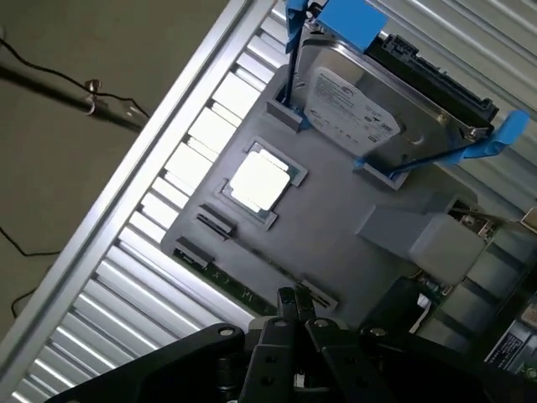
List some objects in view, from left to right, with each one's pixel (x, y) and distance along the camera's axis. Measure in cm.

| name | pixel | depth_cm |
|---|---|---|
| green circuit board | [211, 273] | 28.8 |
| gray plastic block | [288, 117] | 26.7 |
| blue plastic bracket | [292, 13] | 15.2 |
| blue plastic bracket | [357, 23] | 14.2 |
| silver hard drive | [393, 109] | 16.9 |
| gray plastic block | [398, 180] | 25.8 |
| gray plastic block | [446, 249] | 16.0 |
| blue plastic bracket | [514, 124] | 13.6 |

